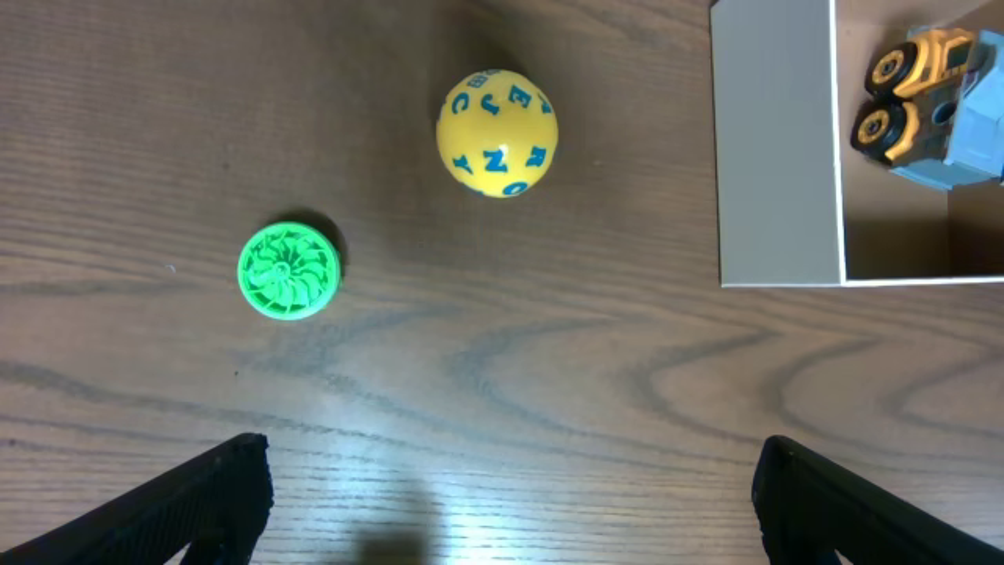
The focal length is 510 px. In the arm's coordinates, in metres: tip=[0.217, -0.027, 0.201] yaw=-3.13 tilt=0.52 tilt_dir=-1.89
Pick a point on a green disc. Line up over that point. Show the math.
Green disc: at (287, 266)
Going straight down, the gripper lands at: (439, 351)
Offset right in the image: about -0.080 m
Offset up in the image: about 0.048 m
Image right, in the arm's axes = (cos(yaw), sin(yaw)) = (cos(-3.13), sin(-3.13)) = (-1.000, -0.012)
Image up, in the arm's axes = (-sin(yaw), cos(yaw)) = (0.012, -1.000)
Move = offset right * image right + offset up * image up = -0.080 * (-1.000, -0.012) + 0.048 * (0.012, -1.000) = (0.081, -0.047) m
Goal = tip + move = (0.217, -0.027) + (0.081, -0.047) = (0.298, -0.074) m
Distance to move = sqrt(0.081^2 + (-0.047)^2) = 0.094 m
Lined up before the move (within 0.02 m)? 0.094 >= 0.02, so no
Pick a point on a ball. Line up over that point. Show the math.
Ball: at (496, 126)
Going straight down, the gripper lands at: (439, 351)
Offset right in the image: about 0.023 m
Offset up in the image: about 0.115 m
Image right, in the arm's axes = (cos(yaw), sin(yaw)) = (cos(-3.13), sin(-3.13)) = (-1.000, -0.012)
Image up, in the arm's axes = (-sin(yaw), cos(yaw)) = (0.012, -1.000)
Move = offset right * image right + offset up * image up = 0.023 * (-1.000, -0.012) + 0.115 * (0.012, -1.000) = (-0.022, -0.115) m
Goal = tip + move = (0.217, -0.027) + (-0.022, -0.115) = (0.195, -0.142) m
Distance to move = sqrt((-0.022)^2 + (-0.115)^2) = 0.117 m
Lined up before the move (within 0.02 m)? 0.117 >= 0.02, so no
